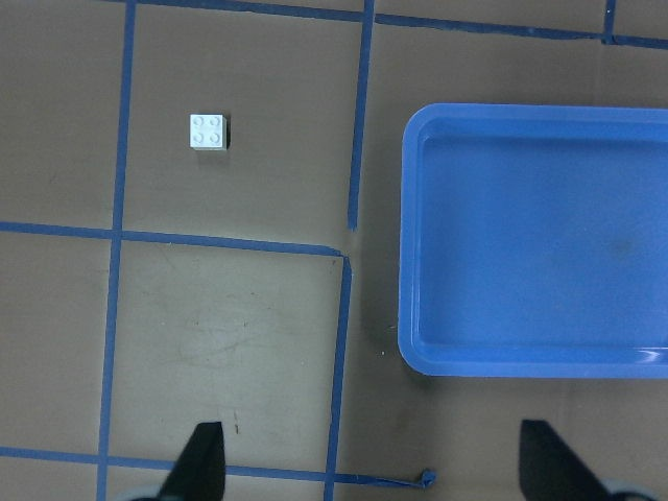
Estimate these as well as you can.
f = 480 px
sideways offset the tray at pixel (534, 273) vs gripper
I need it in m. Roughly is fine. Answer in a sentence. My estimate is 0.19 meters to the right.
how far in front of the tool tip is the tray, along the approach
I need it in m. Roughly is fine. Tell me briefly. Looks like 0.35 meters.
